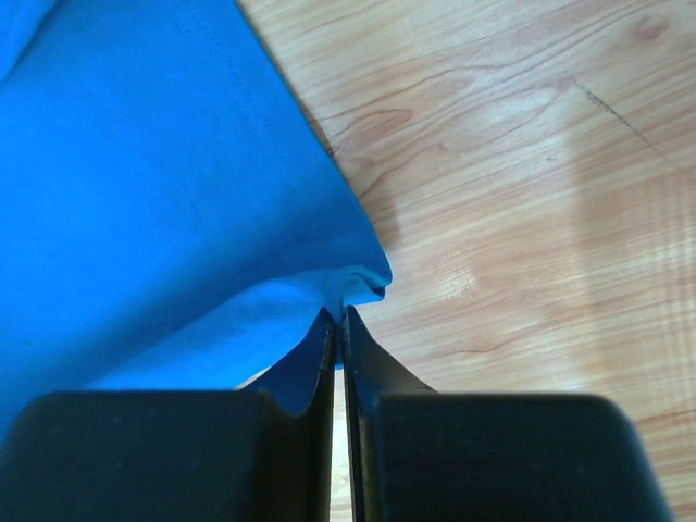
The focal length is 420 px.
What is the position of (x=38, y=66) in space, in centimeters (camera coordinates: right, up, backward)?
(-11.6, 7.3, -15.8)

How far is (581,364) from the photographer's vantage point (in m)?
0.217

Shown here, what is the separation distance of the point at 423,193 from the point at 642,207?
8.8 cm

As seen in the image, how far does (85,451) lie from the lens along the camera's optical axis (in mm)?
31

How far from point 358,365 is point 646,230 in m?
0.152

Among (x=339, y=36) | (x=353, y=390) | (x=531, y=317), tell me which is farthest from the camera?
(x=531, y=317)

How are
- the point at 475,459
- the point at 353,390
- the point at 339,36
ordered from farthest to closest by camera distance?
the point at 339,36 → the point at 353,390 → the point at 475,459

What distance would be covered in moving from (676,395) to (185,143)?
10.79 inches

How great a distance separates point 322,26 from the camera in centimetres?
14.6

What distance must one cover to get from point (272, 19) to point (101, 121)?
0.080 metres

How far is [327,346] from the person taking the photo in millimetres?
106

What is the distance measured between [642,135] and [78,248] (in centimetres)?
24.5

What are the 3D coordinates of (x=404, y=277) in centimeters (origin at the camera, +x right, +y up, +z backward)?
(2.9, -0.9, -19.9)

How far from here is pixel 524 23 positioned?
0.139m

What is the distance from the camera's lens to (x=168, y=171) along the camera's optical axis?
0.577ft

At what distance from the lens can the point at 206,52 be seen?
153 mm

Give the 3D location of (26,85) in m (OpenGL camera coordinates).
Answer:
(-0.124, 0.068, -0.162)

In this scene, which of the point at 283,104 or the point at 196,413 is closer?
the point at 196,413

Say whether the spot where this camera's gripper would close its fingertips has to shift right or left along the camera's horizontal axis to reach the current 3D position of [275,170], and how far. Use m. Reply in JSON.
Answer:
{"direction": "left", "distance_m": 0.027}

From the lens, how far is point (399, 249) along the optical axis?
19.1 cm

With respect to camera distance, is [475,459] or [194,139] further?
[194,139]

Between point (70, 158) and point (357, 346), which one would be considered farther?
point (70, 158)

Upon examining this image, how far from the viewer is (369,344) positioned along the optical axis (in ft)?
0.347

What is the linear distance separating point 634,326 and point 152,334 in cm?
24.3

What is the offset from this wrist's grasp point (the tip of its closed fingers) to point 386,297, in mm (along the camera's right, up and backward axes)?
(22, 2, -57)

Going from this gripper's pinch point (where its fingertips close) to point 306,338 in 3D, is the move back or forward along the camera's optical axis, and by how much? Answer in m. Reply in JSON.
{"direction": "back", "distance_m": 0.039}

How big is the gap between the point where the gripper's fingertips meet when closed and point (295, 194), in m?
0.059
